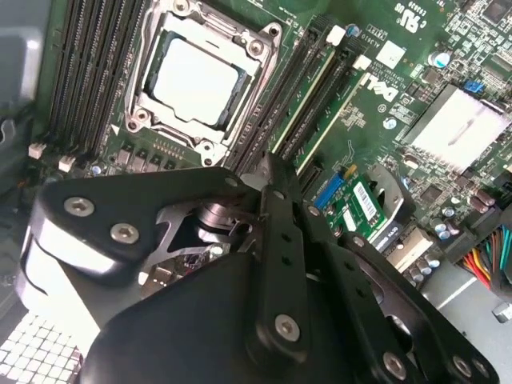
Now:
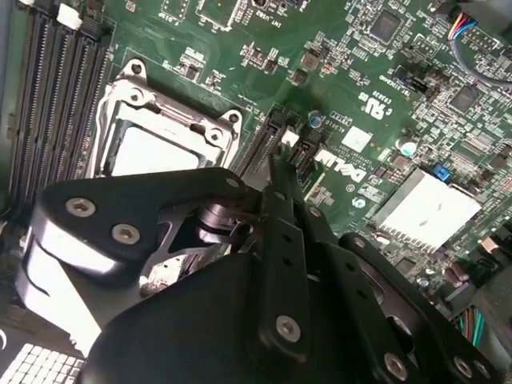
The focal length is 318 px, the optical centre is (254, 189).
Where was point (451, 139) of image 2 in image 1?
[482, 53]
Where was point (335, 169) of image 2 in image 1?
[368, 87]
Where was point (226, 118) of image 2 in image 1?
[267, 32]
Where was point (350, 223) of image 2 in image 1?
[380, 147]
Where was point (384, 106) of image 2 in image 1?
[419, 18]
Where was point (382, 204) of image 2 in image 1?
[412, 125]
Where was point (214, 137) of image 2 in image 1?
[254, 50]
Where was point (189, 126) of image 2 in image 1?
[231, 38]
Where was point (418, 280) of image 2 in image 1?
[444, 210]
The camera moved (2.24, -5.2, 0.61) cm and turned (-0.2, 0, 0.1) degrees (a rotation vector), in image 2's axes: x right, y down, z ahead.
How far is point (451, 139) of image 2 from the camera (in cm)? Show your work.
Match in image 1: (482, 53)
Lens distortion: small
With the camera's turn undone = (482, 53) rotated by (0.2, 0, -0.1) degrees = (482, 51)
Shift in y = 51 − 139 = -88 px
Pixels from centre = 51 − 189 = -138 px
Depth = (focal length × move down − pixels from centre × move ahead) / shift = (318 × (-5.2) − (-138) × 0.61) / (-88) = (-1653.6 − (-84.18)) / (-88) = -1569.42 / (-88) = 17.8 cm
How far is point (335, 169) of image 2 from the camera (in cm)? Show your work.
Match in image 1: (368, 87)
Lens distortion: small
With the camera's turn undone = (368, 87) rotated by (0.2, 0, -0.1) degrees = (368, 86)
Shift in y = 86 − 169 = -83 px
Pixels from centre = 86 − 189 = -103 px
Depth = (focal length × move down − pixels from centre × move ahead) / shift = (318 × (-5.2) − (-103) × 0.61) / (-83) = (-1653.6 − (-62.83)) / (-83) = -1590.77 / (-83) = 19.2 cm
